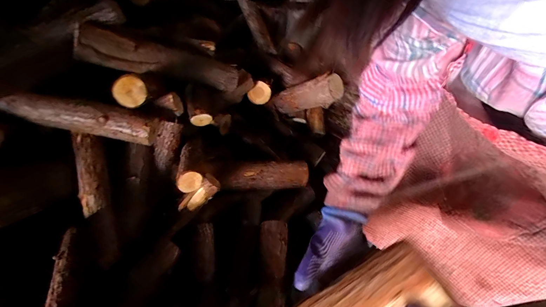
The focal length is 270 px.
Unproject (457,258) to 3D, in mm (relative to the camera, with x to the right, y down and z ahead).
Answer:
(395, 224, 569)

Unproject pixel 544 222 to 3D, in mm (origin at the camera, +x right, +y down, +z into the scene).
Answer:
(429, 109, 421)

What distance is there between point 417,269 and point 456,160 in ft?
0.91

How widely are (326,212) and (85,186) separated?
68.6cm

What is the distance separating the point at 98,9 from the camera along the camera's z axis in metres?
0.79

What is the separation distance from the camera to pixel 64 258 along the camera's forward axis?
1.962 feet

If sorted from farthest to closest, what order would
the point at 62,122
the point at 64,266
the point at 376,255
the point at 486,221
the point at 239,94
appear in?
the point at 239,94 → the point at 62,122 → the point at 64,266 → the point at 486,221 → the point at 376,255

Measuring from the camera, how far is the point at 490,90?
9.42 inches

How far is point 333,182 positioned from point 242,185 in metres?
0.58

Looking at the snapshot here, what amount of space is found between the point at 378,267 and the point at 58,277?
2.128ft

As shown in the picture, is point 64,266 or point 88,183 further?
point 88,183

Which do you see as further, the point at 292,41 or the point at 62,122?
the point at 292,41

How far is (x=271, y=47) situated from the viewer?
149.9cm

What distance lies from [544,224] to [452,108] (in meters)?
0.23

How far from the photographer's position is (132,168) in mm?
831

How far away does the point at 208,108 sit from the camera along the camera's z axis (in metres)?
1.02

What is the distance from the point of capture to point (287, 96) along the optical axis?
128.3cm

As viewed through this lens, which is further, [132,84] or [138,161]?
[138,161]

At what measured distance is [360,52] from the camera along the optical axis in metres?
1.67

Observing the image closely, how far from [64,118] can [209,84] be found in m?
0.48

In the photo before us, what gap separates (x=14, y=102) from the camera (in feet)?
2.12

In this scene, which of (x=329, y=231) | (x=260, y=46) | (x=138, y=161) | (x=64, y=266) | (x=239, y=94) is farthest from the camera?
(x=260, y=46)

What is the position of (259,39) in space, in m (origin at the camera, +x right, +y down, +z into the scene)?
(-0.074, -0.628, 1.462)
